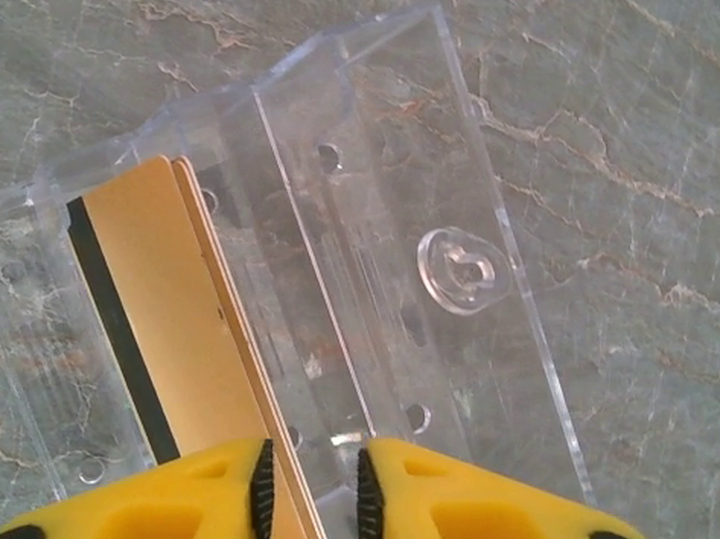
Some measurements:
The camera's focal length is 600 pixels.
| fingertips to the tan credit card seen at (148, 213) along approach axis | 0.043 m |
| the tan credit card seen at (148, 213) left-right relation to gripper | left |
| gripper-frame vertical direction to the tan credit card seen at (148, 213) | up |
